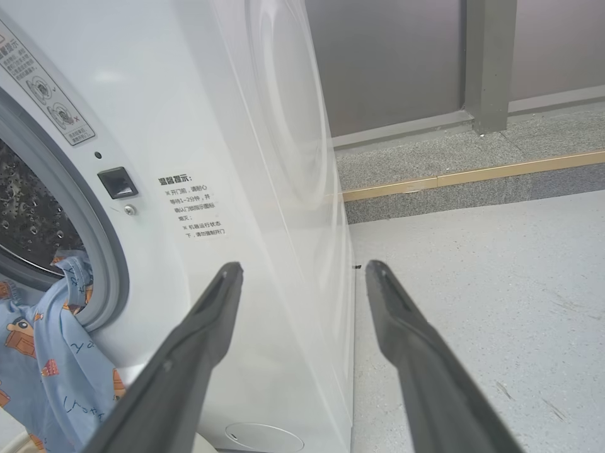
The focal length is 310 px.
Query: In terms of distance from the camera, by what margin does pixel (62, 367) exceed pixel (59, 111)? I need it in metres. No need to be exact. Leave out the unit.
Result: 0.14
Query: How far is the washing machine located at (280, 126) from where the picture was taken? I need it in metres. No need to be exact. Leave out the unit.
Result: 0.28
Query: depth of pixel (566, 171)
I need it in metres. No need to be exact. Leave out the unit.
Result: 0.77
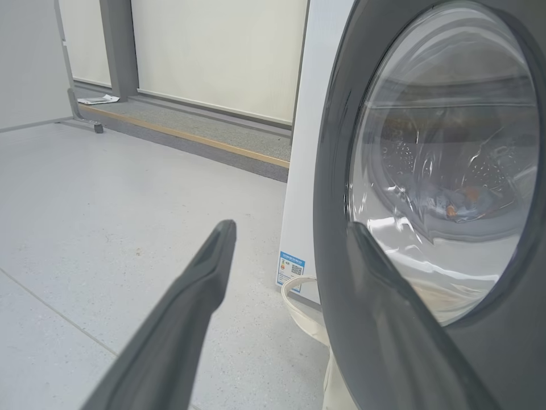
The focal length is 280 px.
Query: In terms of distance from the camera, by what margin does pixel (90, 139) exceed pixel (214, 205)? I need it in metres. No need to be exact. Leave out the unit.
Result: 0.60
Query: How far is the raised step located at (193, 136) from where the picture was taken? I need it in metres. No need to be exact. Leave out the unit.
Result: 1.63
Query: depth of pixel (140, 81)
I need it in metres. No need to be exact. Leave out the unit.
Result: 2.14
